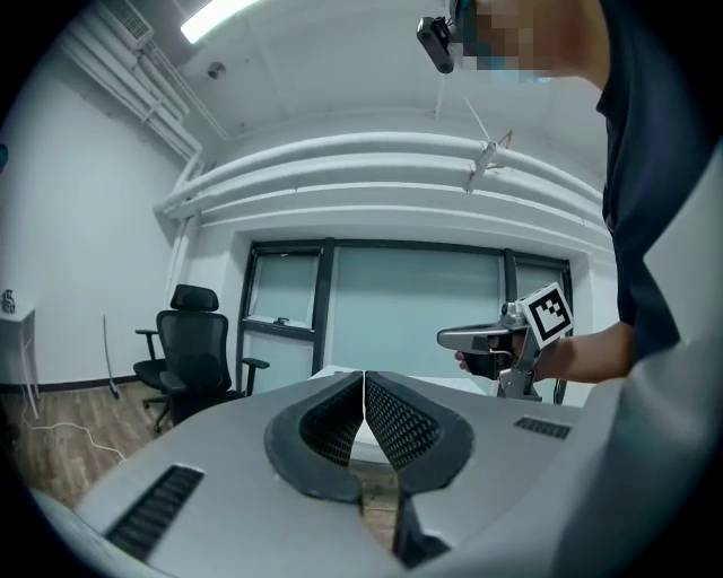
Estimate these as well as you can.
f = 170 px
The camera sees the surface at (269, 254) at a depth of 171 centimetres.
By my estimate, the surface at (382, 138) is 74 centimetres from the camera.
The offset in depth of the surface at (207, 231) relative to the surface at (321, 178) is 50 centimetres.
Straight-line distance, the surface at (207, 231) to the surface at (351, 294): 188 centimetres.
The surface at (455, 300) sits 141 centimetres from the camera.
The distance from the camera to the surface at (351, 294) is 155 centimetres.
